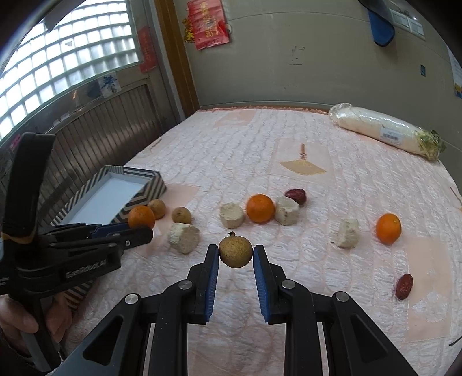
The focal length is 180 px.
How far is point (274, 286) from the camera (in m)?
0.079
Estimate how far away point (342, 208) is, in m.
0.195
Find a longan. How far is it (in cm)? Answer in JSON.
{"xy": [236, 252], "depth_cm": 11.5}
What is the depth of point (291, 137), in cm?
34.7
